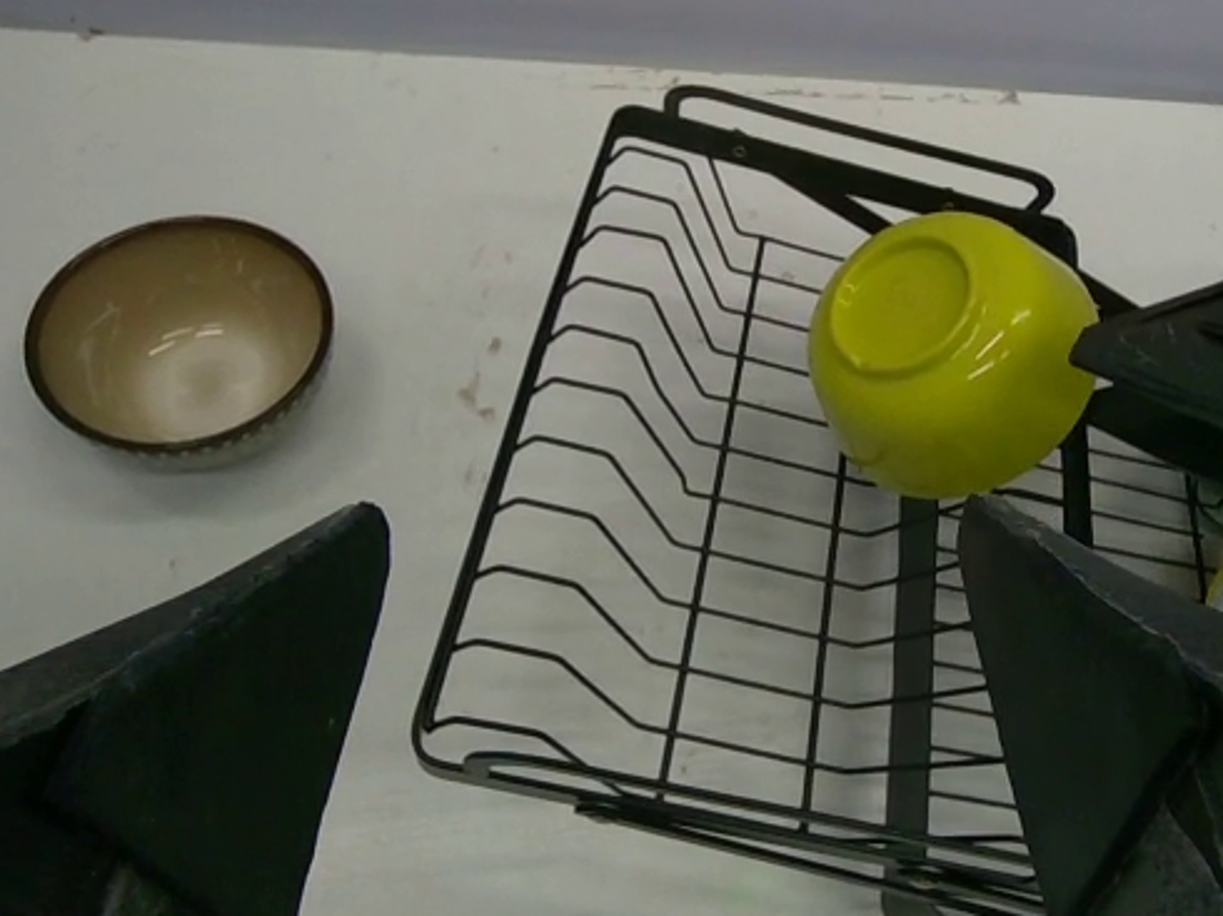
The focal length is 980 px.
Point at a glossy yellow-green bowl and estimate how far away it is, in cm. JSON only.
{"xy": [949, 323], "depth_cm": 32.2}
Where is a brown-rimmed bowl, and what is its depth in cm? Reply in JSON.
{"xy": [178, 340], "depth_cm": 41.9}
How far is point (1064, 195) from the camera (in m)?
0.61
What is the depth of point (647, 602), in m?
0.42
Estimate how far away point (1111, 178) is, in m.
0.63
